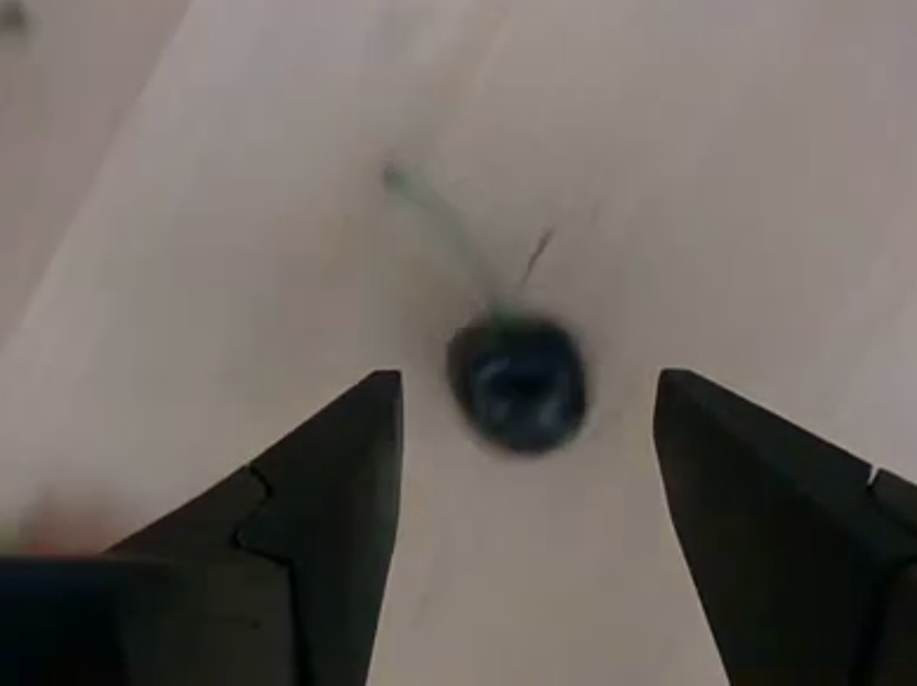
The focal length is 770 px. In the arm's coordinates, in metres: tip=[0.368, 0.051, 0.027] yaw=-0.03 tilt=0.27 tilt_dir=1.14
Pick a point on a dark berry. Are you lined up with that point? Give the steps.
Dark berry: at (517, 378)
Going straight down, the gripper lands at: (487, 369)
Gap right in the picture ~ 0.005 m
Gap up in the picture ~ -0.001 m
Picture right, in the arm's axes = (cos(yaw), sin(yaw)) = (cos(-0.03), sin(-0.03)) = (1.000, -0.030)
Picture up, in the arm's axes = (-sin(yaw), cos(yaw)) = (0.030, 1.000)
Move = gap right * picture right + gap up * picture up = 0.005 * (1.000, -0.030) + (-0.001) * (0.030, 1.000) = (0.005, -0.001) m
Goal = tip + move = (0.368, 0.051) + (0.005, -0.001) = (0.373, 0.050) m
Length of the move = sqrt(0.005**2 + (-0.001)**2) = 0.005 m
Lined up (within 0.02 m)? 0.005 < 0.02, so yes
